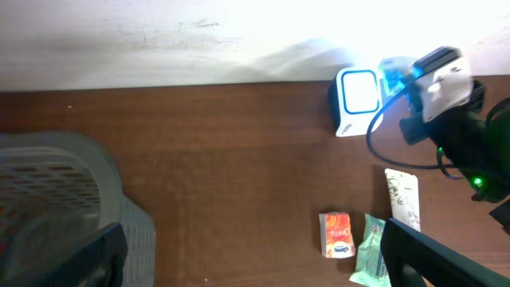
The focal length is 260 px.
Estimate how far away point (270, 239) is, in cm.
48.1
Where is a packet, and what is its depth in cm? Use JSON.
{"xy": [337, 242], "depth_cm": 45.9}
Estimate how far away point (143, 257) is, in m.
0.37
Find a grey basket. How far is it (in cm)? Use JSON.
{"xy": [62, 198], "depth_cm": 38.7}
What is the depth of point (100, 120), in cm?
54.5
